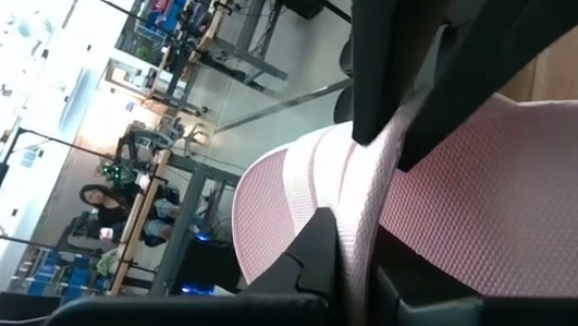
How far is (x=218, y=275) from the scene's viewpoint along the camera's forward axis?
9.349 feet

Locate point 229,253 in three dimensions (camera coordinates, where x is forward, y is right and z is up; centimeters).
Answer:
(287.8, -47.7, -72.9)

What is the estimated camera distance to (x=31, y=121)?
3452mm

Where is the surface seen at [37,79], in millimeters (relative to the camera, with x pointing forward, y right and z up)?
(3456, -2351, 786)

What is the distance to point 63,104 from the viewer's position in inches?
139.36

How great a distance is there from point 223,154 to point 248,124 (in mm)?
439

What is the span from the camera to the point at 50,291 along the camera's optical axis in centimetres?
289.8

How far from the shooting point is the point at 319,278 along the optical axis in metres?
0.064

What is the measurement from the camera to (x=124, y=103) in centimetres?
373.7

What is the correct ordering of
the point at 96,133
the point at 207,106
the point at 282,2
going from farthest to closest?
1. the point at 207,106
2. the point at 96,133
3. the point at 282,2

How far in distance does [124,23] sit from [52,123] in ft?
3.969

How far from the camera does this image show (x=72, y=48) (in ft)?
11.647

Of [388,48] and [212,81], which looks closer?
[388,48]

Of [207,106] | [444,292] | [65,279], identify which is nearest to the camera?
[444,292]

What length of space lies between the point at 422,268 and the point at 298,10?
141.51 inches

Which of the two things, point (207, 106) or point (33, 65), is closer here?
point (33, 65)

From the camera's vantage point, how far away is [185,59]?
3.713m

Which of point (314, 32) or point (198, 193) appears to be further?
point (314, 32)

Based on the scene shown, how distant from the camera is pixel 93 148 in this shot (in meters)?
3.623

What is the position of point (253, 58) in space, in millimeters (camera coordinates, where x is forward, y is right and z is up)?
(3303, -326, 968)

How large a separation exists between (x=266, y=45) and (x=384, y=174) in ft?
12.036

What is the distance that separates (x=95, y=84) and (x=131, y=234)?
5.552 ft

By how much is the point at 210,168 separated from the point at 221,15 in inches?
54.22
